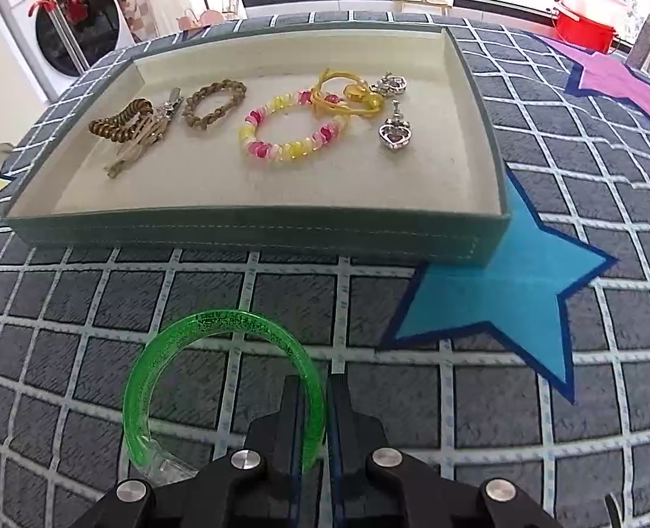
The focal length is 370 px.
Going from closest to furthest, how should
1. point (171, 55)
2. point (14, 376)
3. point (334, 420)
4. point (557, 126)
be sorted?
point (334, 420) → point (14, 376) → point (557, 126) → point (171, 55)

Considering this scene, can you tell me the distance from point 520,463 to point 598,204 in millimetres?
159

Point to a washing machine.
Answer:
(74, 21)

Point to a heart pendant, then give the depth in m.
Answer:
[395,135], 0.207 m

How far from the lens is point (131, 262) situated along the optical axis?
183 millimetres

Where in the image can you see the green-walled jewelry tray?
(261, 235)

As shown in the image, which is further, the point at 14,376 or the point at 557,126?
the point at 557,126

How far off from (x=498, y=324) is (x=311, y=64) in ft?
0.796

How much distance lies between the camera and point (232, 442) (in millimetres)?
128

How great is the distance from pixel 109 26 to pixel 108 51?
0.140 metres

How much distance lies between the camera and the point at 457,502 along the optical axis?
63 millimetres

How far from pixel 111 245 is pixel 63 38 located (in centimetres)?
122.8

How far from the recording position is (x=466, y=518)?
0.059m

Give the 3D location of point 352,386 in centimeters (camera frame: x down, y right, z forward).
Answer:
(4.7, 1.1, 13.8)

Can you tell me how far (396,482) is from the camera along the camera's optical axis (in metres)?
0.068

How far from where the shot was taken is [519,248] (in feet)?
0.542

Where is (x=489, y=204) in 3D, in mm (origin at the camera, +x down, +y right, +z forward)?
(-28, 75, 157)

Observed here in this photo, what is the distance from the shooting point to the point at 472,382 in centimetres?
13.3

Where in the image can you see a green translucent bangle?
(176, 364)

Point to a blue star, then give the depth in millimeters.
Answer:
(501, 298), 151 millimeters

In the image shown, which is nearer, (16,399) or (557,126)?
(16,399)

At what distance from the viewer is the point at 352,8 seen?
1606 mm
